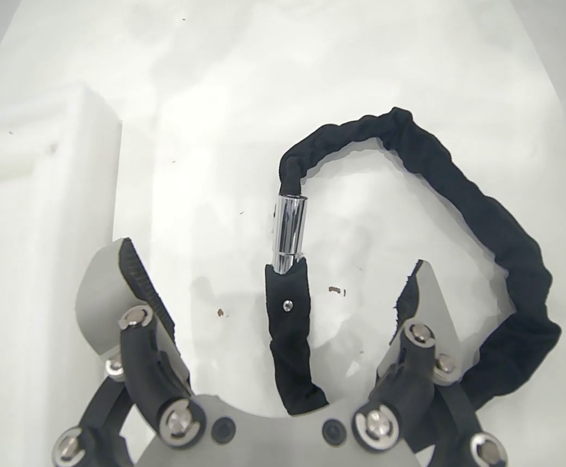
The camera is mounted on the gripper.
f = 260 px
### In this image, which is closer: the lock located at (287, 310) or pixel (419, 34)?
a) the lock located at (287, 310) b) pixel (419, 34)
a)

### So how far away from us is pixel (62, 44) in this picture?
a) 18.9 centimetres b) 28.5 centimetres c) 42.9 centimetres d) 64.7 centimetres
b)

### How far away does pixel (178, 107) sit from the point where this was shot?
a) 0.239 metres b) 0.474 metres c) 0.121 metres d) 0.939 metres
a)

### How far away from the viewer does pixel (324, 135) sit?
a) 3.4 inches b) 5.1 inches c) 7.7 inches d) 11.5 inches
c)

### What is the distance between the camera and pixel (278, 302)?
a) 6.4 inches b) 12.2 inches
a)

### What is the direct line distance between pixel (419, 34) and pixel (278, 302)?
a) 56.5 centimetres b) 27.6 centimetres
b)

